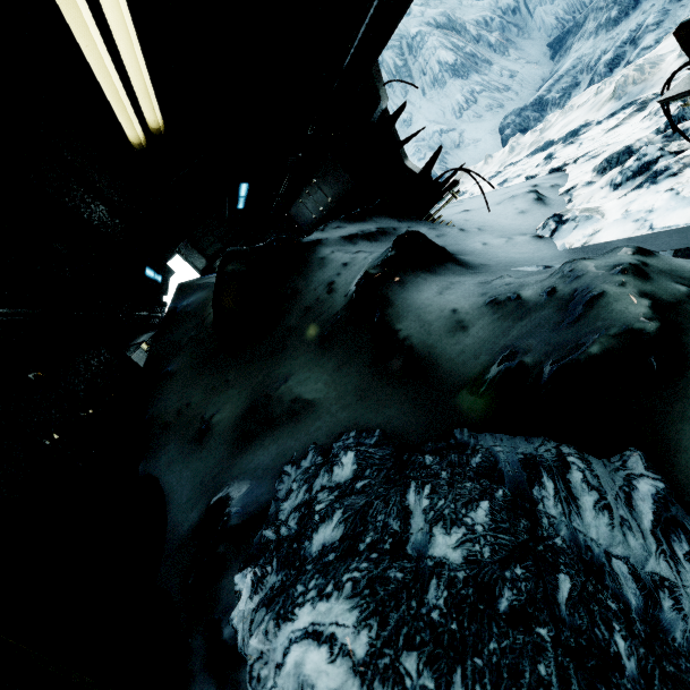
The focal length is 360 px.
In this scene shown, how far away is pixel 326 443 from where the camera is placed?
6.88ft

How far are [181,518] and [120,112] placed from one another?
2725 mm

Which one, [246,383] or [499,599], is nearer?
[499,599]

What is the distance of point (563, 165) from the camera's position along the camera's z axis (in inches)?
251

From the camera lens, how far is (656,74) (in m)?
9.09

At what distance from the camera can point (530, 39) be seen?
23.3m

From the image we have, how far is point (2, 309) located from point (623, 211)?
485cm

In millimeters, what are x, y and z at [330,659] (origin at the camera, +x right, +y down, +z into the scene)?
(-22, 481, 553)

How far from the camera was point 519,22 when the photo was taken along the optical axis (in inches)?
944

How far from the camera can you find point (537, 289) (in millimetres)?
2097

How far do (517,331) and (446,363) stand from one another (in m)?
0.41

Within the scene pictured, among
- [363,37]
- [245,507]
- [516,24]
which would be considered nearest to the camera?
[245,507]

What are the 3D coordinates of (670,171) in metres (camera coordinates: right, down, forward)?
(3.00, -1.60, 3.32)

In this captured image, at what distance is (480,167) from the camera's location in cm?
1685

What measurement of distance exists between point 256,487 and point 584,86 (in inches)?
868

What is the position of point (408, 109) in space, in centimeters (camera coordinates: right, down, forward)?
(425, -1577, 2424)

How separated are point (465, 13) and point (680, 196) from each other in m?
33.3

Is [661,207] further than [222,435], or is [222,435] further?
[661,207]

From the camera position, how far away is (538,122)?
17.7 metres

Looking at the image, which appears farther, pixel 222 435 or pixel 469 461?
pixel 222 435

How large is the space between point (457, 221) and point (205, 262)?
5.17m

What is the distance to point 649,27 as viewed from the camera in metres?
14.3

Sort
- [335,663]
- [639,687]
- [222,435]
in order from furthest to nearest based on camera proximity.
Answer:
1. [222,435]
2. [639,687]
3. [335,663]
